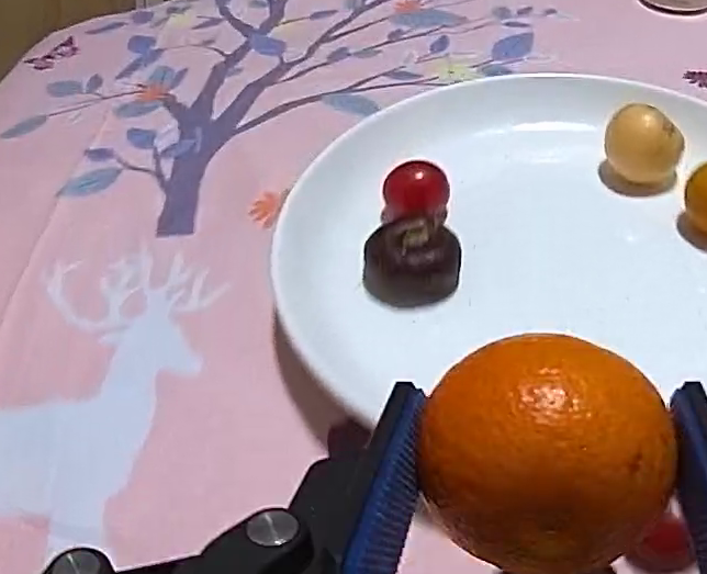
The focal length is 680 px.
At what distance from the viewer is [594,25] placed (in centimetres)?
49.0

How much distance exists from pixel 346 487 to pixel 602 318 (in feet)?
0.665

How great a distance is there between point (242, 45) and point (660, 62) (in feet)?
1.102

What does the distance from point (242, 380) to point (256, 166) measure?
0.158m

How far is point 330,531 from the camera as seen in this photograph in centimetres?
8.6

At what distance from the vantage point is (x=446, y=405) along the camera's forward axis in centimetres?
11.0

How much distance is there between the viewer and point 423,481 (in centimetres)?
11.3

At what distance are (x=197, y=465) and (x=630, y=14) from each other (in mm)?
481

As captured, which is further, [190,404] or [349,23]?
[349,23]

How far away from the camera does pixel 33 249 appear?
370mm

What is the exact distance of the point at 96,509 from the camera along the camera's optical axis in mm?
247

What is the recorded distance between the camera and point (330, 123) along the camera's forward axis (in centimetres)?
42.1

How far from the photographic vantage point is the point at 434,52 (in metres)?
0.483

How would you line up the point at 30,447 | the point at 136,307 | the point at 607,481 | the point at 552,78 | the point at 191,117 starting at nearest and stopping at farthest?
the point at 607,481
the point at 30,447
the point at 136,307
the point at 552,78
the point at 191,117

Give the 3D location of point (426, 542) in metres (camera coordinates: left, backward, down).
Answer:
(-0.021, -0.221, 0.088)

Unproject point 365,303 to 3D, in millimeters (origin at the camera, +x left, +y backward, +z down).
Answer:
(-5, -292, 7)

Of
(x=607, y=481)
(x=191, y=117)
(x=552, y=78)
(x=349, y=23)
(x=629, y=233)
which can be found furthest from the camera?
(x=349, y=23)

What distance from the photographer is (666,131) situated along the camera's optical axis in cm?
29.7

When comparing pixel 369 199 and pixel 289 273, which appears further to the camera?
pixel 369 199

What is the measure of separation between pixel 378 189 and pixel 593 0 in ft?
1.115

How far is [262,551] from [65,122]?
481 mm

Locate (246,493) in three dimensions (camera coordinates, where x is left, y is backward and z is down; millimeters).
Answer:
(43, -246, 77)

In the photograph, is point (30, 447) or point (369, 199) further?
point (369, 199)
